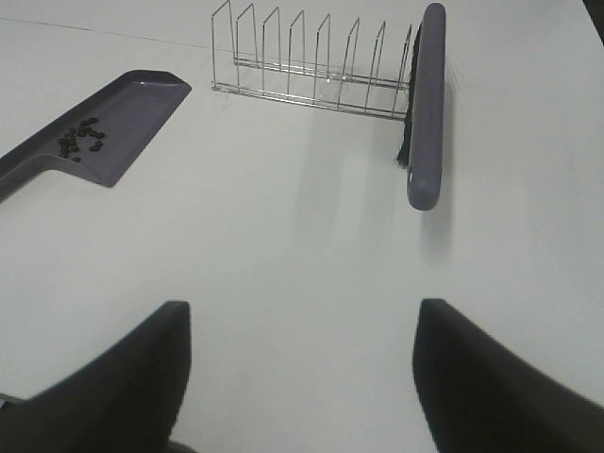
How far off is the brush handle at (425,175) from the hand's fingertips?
Approx. 12.2 inches.

